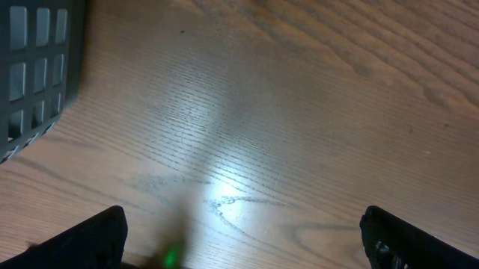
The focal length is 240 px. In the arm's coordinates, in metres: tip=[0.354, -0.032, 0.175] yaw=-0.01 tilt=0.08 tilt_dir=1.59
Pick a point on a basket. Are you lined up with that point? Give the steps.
Basket: pixel (37, 60)
Spot straight below the gripper: (241, 104)
Gap right in the image ≈ -0.151 m
Gap up in the image ≈ 0.050 m
Image right, in the arm's axes = (cos(yaw), sin(yaw)) = (cos(-0.01), sin(-0.01)) = (1.000, -0.010)
Image up, in the arm's axes = (-sin(yaw), cos(yaw)) = (0.010, 1.000)
Move = gap right * image right + gap up * image up = -0.151 * (1.000, -0.010) + 0.050 * (0.010, 1.000) = (-0.150, 0.052) m
Target = tip + move = (0.354, -0.032) + (-0.150, 0.052) = (0.204, 0.020) m
Length of the move = sqrt((-0.150)^2 + 0.052^2) = 0.159 m
Lined up (within 0.02 m)? 0.159 >= 0.02, so no
